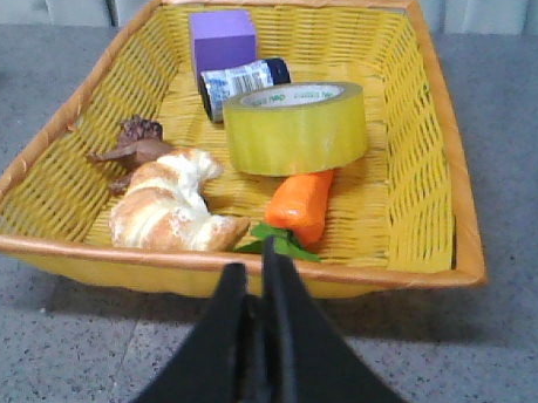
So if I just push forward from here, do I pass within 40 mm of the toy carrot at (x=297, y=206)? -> No
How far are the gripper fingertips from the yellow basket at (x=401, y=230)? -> 290 mm
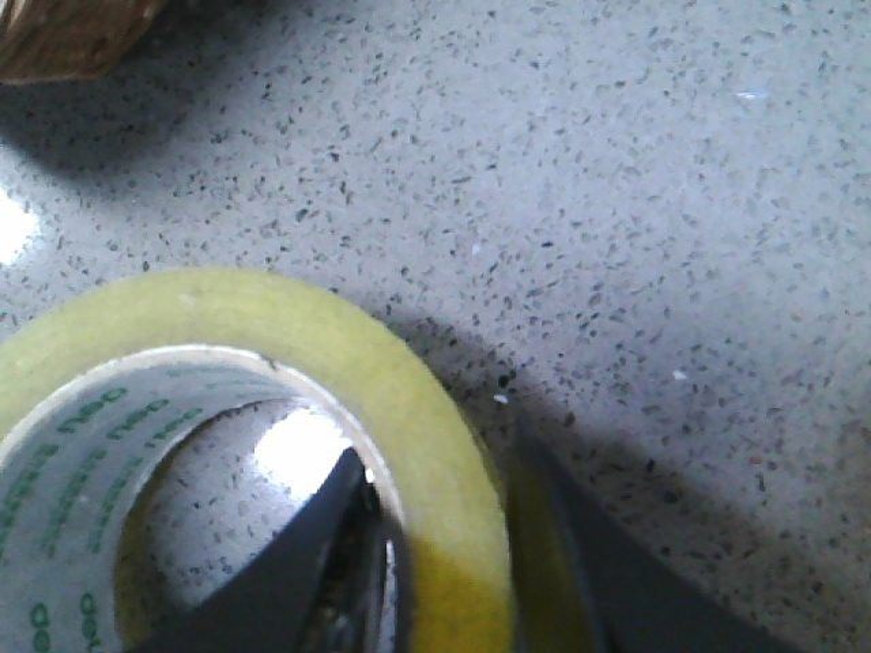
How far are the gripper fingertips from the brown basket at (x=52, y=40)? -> 128 mm
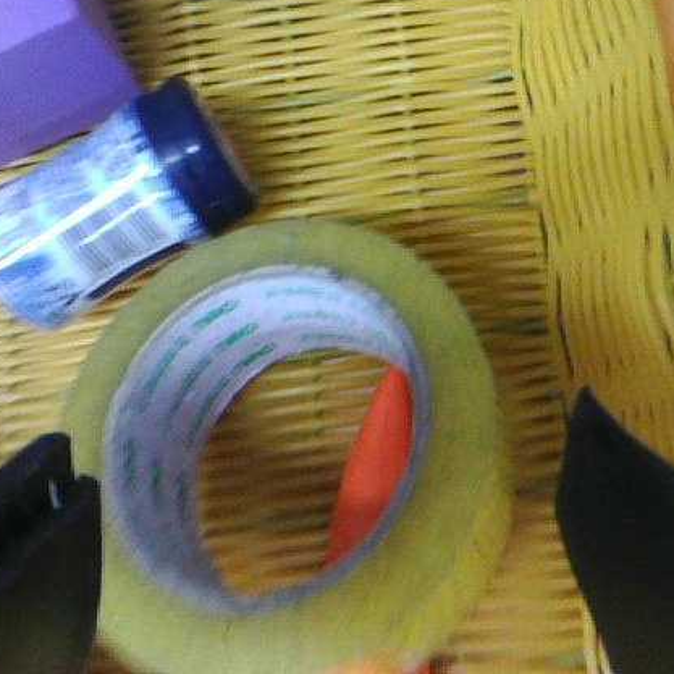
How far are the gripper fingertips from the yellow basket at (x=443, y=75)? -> 185 mm
